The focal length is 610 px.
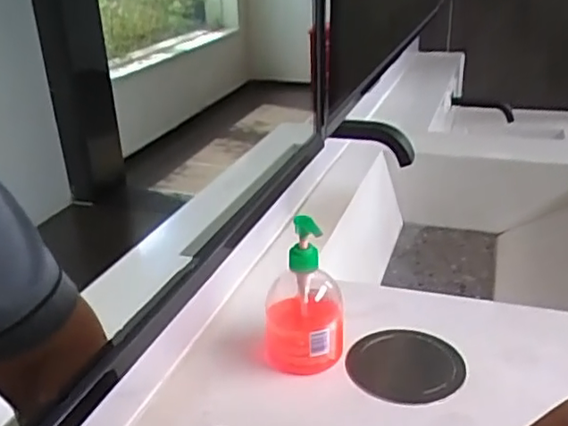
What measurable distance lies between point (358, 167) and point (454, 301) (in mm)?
457

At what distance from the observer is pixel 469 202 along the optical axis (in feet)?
4.622

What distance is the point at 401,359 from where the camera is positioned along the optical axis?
29.12 inches

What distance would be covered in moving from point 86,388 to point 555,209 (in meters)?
1.228

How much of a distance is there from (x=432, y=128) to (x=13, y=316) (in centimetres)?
122.0

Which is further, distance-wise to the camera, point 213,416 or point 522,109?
point 522,109

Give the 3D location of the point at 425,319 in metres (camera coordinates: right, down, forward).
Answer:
(0.171, 0.129, 0.733)

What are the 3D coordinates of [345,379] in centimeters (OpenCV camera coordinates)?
(6.5, 17.6, 63.9)

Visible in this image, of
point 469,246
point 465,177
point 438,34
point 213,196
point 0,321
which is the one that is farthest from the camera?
point 438,34

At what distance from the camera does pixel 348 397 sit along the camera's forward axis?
0.616 meters

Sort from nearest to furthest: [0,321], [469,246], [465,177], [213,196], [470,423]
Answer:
1. [0,321]
2. [470,423]
3. [213,196]
4. [469,246]
5. [465,177]

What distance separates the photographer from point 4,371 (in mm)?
420

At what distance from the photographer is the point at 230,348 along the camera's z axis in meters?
0.693

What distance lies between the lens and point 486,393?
24.00 inches

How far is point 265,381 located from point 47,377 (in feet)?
0.939

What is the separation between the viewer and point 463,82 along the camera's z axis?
1928 millimetres

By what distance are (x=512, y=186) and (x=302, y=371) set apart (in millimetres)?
873

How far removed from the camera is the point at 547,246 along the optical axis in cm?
122.7

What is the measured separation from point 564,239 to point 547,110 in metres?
1.022

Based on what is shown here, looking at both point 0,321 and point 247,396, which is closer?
point 0,321

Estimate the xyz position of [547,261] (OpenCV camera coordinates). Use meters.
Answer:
(0.530, 0.097, 1.227)

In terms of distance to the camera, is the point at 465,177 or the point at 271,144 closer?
the point at 271,144

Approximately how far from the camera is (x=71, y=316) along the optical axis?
42.4cm
